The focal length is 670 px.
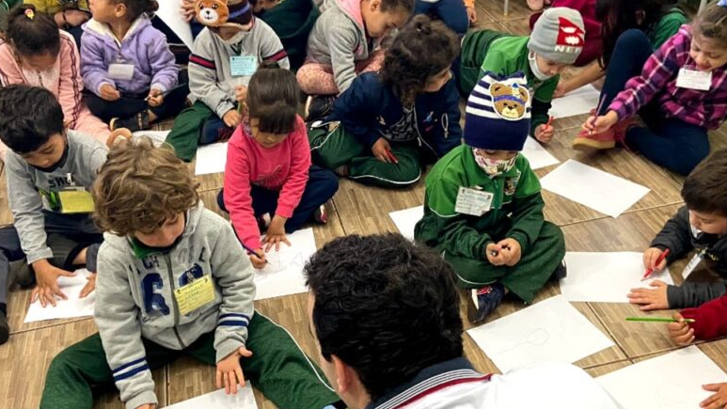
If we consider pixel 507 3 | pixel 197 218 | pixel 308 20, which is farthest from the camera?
pixel 507 3

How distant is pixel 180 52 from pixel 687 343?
2.81m

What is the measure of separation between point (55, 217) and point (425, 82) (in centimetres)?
134

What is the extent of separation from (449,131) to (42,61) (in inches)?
64.7

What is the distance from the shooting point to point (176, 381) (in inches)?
73.9

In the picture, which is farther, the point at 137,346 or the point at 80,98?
the point at 80,98

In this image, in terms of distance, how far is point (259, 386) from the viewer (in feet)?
5.99

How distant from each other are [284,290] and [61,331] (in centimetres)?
68

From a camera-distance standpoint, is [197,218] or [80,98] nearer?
[197,218]

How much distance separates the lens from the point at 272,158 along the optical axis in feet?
7.44

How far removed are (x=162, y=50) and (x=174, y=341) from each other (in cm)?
169

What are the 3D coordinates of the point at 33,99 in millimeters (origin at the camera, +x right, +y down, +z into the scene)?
(-960, -307, 1948)

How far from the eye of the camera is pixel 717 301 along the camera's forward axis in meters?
1.91

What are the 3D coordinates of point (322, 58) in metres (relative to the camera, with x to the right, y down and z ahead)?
(-0.20, -0.70, 3.19)

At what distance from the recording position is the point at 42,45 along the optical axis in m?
2.61

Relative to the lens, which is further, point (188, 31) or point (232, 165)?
point (188, 31)

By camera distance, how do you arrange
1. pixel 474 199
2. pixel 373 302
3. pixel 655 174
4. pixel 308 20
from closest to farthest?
pixel 373 302
pixel 474 199
pixel 655 174
pixel 308 20

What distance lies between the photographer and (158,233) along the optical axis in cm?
160

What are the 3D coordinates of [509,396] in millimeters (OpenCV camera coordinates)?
(194, 255, 895)

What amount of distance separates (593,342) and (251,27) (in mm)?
1867

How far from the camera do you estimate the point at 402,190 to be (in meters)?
2.66

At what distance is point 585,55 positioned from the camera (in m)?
3.30

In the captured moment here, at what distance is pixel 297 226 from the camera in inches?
95.9
